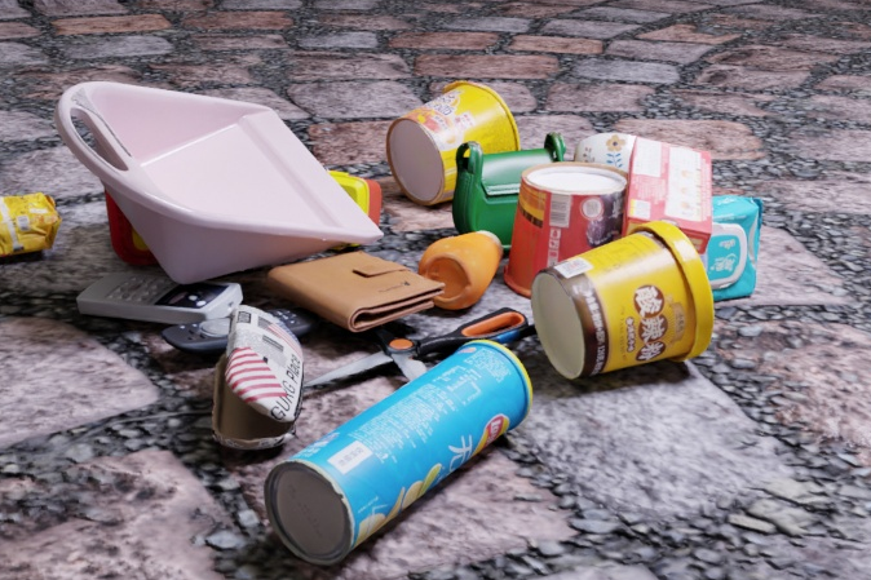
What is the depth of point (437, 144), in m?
1.349
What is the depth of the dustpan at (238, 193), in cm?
107.7
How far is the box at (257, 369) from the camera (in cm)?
89.0
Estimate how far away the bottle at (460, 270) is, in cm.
113.7
